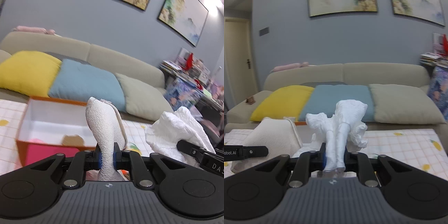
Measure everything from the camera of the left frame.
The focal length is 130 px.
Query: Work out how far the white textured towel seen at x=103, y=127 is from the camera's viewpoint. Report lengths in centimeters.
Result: 13.4 centimeters.
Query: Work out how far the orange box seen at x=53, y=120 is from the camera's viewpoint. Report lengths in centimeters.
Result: 46.8 centimeters.
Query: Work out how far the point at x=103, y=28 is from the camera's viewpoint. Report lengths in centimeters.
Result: 120.4 centimeters.
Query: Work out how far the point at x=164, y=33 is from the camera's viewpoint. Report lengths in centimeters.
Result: 134.8 centimeters.
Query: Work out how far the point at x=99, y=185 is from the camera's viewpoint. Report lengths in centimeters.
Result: 5.8 centimeters.
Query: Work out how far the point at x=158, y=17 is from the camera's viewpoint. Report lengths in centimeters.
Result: 120.2 centimeters.
